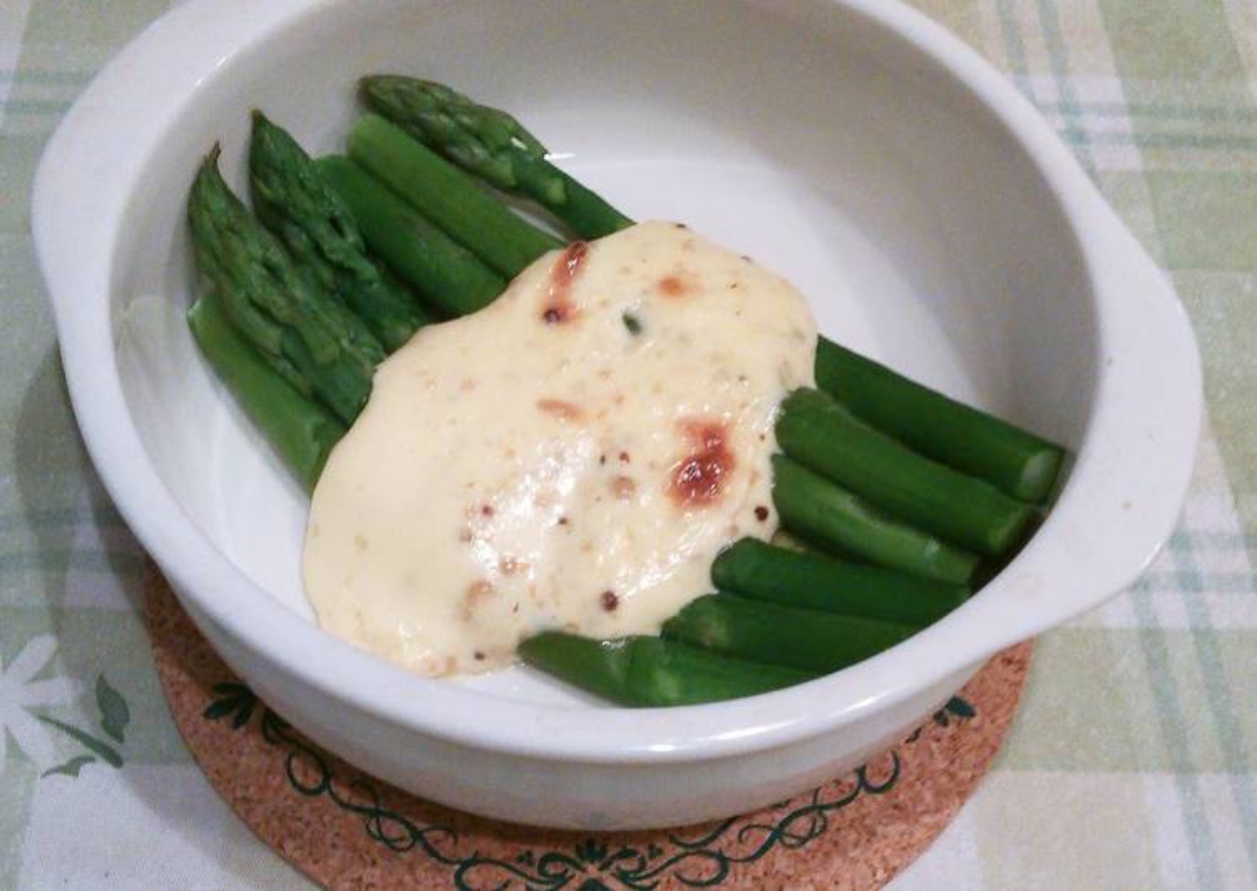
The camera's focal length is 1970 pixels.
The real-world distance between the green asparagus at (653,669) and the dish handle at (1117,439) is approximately 2.9 inches.
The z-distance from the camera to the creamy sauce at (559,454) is 12.1 inches.
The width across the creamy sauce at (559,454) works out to 2.2 inches.
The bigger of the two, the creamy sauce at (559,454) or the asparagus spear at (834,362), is the asparagus spear.
